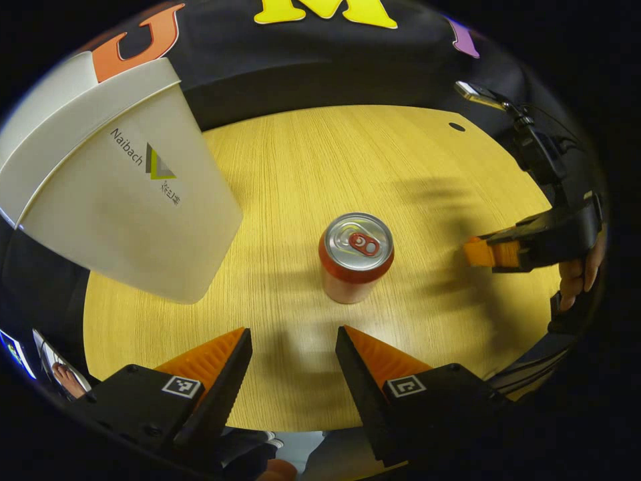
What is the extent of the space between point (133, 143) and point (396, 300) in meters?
0.312

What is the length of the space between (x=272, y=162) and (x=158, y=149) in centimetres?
25.8

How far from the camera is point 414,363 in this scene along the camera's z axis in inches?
3.55

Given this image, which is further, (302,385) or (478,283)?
(478,283)

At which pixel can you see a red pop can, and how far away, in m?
[356, 257], 0.146 m

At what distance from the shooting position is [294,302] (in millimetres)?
238

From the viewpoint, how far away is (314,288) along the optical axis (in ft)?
0.810

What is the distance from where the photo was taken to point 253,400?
171mm

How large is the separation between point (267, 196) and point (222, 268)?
0.146m

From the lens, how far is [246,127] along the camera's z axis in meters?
0.443

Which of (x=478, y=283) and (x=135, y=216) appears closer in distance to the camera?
(x=135, y=216)

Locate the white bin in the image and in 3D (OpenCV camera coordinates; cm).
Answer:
(132, 207), at (-14.6, -3.2, 11.8)

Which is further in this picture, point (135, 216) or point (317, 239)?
point (317, 239)

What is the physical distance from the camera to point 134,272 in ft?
0.452

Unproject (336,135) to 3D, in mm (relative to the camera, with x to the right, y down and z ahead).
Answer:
(39, -254, 404)

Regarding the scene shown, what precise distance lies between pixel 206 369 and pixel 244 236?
0.230m

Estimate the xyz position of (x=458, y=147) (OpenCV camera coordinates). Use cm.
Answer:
(35.0, -26.2, 40.2)

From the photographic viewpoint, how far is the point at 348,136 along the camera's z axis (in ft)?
1.318

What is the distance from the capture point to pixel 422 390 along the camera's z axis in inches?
2.32
